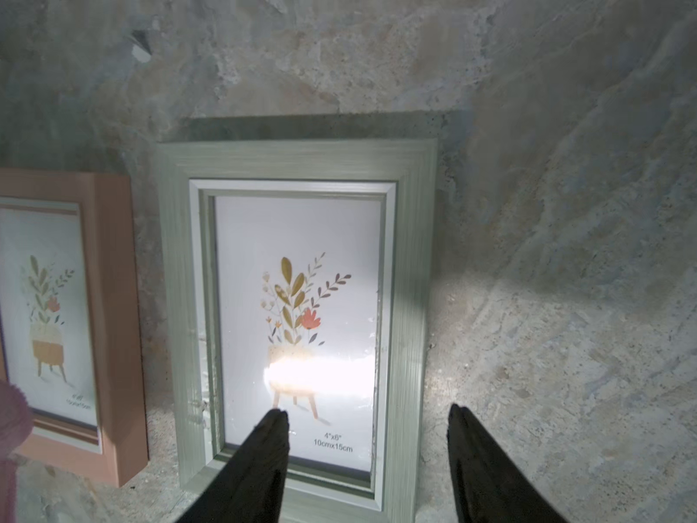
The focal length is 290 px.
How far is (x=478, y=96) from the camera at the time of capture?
12.6 centimetres

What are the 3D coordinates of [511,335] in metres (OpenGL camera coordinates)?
(0.080, -0.034, -0.141)

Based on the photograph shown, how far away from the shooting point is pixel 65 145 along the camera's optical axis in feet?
0.594

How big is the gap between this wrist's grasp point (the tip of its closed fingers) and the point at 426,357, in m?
0.070

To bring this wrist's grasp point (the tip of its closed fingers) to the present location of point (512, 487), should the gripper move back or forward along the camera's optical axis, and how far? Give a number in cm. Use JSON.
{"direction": "back", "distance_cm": 3.3}

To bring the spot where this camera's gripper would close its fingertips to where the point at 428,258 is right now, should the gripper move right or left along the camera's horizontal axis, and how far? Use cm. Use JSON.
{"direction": "right", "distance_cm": 3.4}

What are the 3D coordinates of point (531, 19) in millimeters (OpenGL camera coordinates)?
(76, 93, -118)

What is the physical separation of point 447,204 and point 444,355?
7.2 centimetres

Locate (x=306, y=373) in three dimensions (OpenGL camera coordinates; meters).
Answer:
(-0.023, -0.057, -0.161)

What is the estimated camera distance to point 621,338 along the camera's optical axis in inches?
5.13

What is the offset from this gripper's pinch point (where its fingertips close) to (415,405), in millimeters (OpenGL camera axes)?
(30, -17, -51)

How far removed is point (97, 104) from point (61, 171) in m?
0.042

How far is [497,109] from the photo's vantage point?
126 mm

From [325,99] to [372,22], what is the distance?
0.037m

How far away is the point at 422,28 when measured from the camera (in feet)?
0.415

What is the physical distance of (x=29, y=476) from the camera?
25.3cm

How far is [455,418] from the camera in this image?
91 millimetres

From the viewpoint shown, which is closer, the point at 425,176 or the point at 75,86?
the point at 425,176

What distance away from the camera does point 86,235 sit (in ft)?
0.579

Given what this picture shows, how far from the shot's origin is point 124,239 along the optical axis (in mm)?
181

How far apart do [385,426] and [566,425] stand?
0.088 metres

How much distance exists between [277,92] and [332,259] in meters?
0.081

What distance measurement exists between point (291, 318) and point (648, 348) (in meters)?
0.169

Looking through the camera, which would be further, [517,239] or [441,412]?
[441,412]

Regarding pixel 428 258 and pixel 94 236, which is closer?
pixel 428 258
